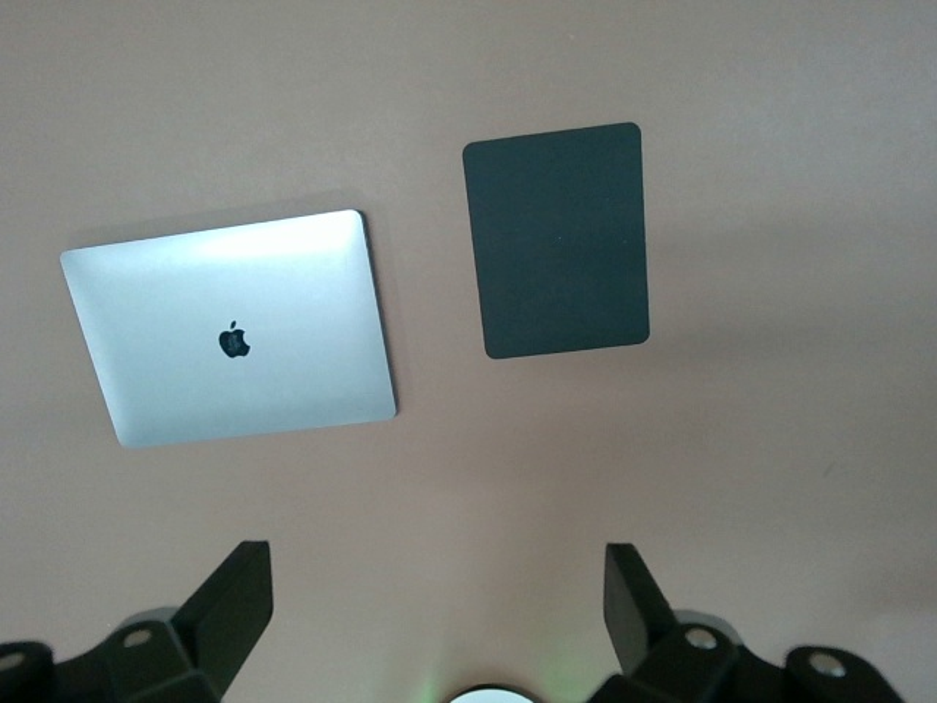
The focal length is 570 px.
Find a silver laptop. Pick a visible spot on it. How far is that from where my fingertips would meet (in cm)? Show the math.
Where the fingertips would meet: at (437, 572), depth: about 16.4 cm
Silver laptop: at (232, 330), depth: about 56.9 cm
Forward = object depth - fingertip depth = 56.9 - 16.4 = 40.5 cm
Right of the fingertips: about -23.2 cm
Down from the fingertips: about -9.0 cm
Distance = sqrt(forward^2 + right^2 + down^2) = sqrt(40.5^2 + (-23.2)^2 + (-9.0)^2) = 47.5 cm
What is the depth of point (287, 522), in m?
0.635
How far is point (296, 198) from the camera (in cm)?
54.2
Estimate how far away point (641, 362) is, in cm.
57.5
